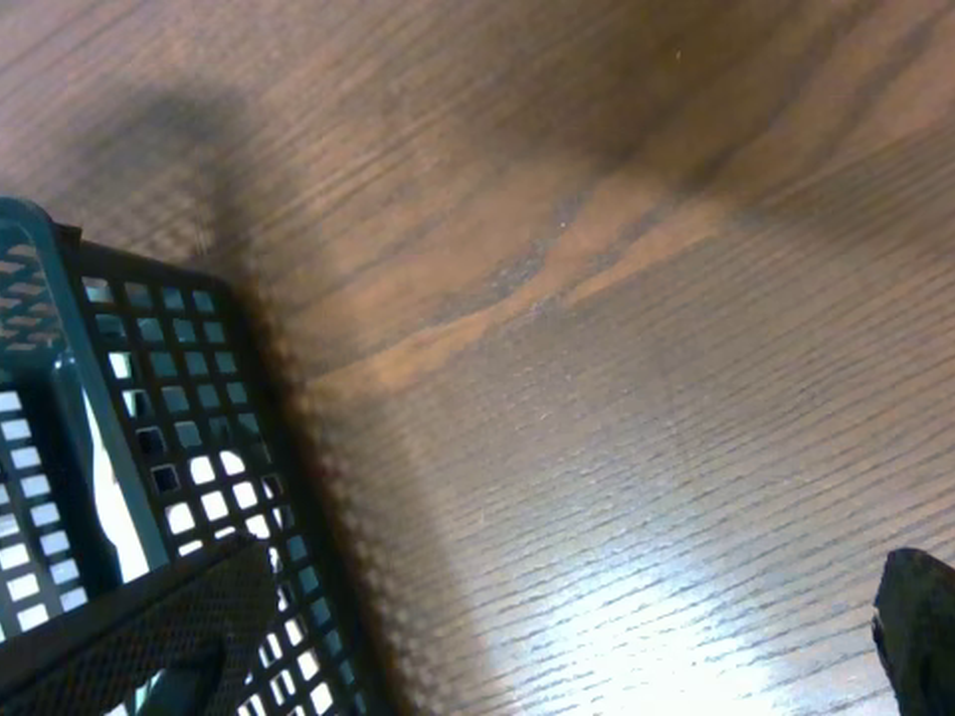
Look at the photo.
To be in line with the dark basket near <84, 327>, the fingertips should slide 5.3 inches to the left.
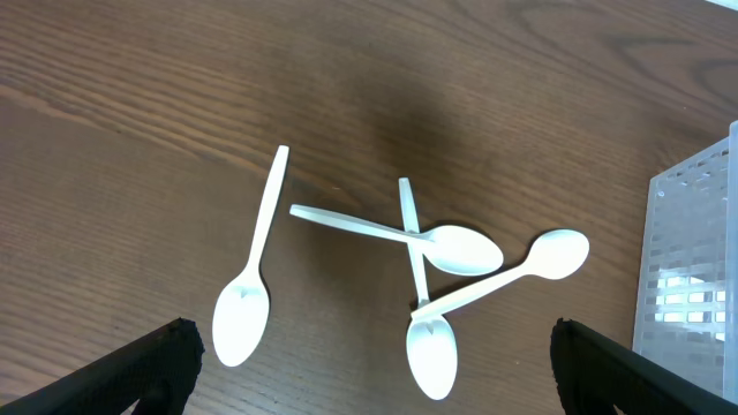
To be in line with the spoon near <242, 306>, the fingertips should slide 3.6 inches to the left.
